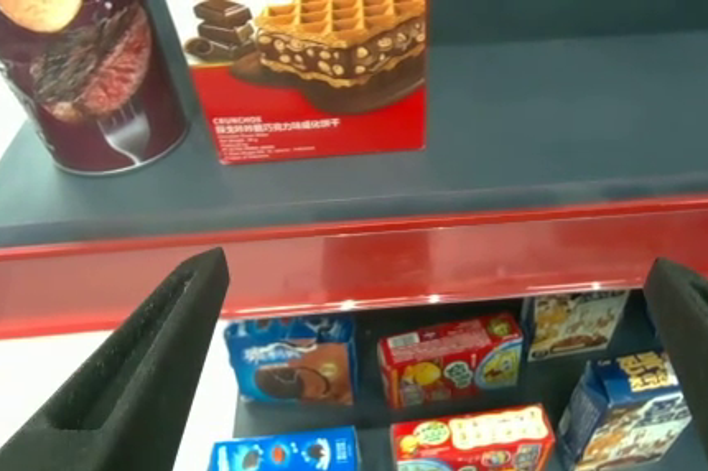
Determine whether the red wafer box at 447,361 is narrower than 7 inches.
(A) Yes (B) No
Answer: A
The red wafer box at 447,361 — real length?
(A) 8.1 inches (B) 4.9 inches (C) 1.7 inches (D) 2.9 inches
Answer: B
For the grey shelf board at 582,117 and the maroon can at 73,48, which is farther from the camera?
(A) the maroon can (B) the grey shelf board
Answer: B
